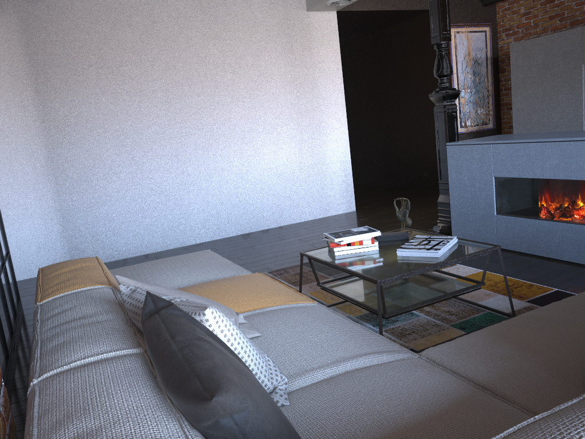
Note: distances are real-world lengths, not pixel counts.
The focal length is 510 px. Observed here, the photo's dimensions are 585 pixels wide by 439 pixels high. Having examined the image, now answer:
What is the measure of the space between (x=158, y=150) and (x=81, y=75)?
39.5 inches

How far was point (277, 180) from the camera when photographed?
593 centimetres

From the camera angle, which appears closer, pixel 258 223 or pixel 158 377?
pixel 158 377

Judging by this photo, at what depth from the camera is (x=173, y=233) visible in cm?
547

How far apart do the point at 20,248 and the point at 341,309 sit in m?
3.41

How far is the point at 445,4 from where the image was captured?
14.2 ft

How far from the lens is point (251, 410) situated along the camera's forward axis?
89cm

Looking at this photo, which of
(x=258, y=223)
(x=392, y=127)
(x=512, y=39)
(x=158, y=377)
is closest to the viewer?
(x=158, y=377)

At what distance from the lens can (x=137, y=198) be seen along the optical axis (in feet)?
17.3

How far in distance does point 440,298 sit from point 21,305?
3.22 metres

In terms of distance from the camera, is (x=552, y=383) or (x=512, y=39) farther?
(x=512, y=39)

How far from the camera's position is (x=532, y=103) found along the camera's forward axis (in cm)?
606

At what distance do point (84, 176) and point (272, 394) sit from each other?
14.0 ft

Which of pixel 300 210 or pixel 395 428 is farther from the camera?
pixel 300 210

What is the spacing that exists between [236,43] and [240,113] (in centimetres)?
75

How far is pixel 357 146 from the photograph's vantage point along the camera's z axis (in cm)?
887

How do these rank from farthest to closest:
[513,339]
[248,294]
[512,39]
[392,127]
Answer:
[392,127] > [512,39] > [248,294] > [513,339]

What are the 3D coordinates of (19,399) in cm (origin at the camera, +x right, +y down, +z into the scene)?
(-130, 84, 242)

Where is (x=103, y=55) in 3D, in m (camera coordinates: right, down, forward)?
(-1.85, -1.64, 4.97)

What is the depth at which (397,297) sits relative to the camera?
2606 mm

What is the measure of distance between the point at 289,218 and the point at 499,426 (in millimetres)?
4963

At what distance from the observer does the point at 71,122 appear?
4.91 metres

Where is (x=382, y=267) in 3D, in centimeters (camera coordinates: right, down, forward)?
(43, 22, 243)
